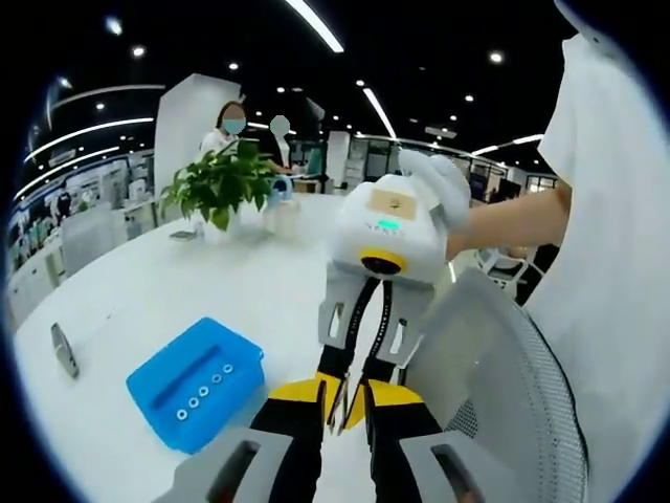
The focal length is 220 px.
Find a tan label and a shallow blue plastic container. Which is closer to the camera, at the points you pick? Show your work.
Tan label: pixel (392, 203), depth ≈ 10.8 cm
Shallow blue plastic container: pixel (199, 381), depth ≈ 22.4 cm
Compare the depths: 10.8 < 22.4
Closer: tan label
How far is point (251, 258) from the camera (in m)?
0.569
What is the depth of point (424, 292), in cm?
15.4
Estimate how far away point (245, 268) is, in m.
0.519
